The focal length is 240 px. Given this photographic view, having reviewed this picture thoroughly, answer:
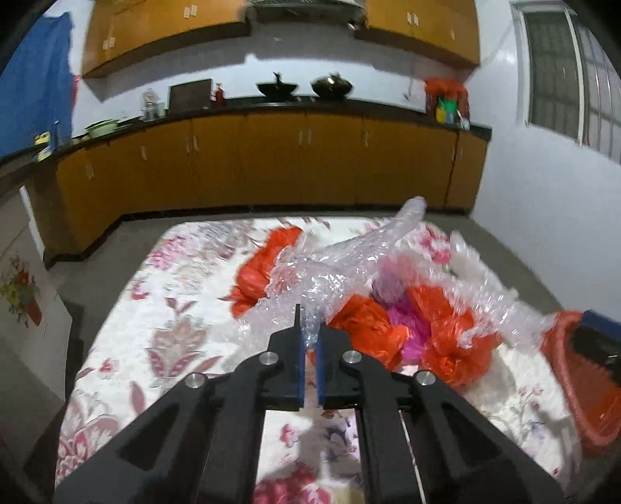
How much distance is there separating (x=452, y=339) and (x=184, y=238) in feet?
1.354

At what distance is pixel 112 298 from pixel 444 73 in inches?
123.78

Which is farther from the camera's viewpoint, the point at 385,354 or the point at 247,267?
the point at 247,267

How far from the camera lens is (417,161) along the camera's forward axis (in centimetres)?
153.3

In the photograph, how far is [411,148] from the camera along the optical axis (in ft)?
4.858

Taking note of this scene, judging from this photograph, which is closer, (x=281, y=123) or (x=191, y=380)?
(x=191, y=380)

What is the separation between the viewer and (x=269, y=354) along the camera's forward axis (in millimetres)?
80

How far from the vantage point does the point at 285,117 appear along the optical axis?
132.2cm

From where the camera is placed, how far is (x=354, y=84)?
5.432ft

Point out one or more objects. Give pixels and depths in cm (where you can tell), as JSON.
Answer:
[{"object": "bubble wrap", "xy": [334, 268]}, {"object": "floral table", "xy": [167, 349], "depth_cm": 19.9}, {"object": "orange bags", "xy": [443, 333], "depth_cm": 16.2}]

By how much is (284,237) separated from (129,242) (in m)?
1.577

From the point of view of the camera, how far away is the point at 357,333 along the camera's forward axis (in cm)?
18.5

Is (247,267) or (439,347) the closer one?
(439,347)

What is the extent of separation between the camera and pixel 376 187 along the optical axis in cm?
163.8

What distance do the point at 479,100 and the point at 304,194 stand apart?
1.858m

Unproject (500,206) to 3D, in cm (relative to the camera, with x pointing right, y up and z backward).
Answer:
(154.4, 37.6, -143.4)

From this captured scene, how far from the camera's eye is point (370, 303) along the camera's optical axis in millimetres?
205

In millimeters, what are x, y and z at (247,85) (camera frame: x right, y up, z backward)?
(-510, 1400, -1589)
